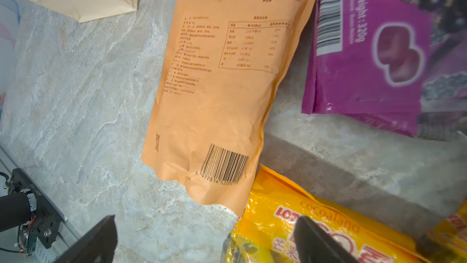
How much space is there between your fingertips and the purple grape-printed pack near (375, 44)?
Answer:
Close to 154 millimetres.
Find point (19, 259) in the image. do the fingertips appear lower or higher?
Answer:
The fingertips are higher in the image.
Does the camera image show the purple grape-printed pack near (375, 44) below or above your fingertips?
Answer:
In the camera image, the purple grape-printed pack near (375, 44) is above the fingertips.
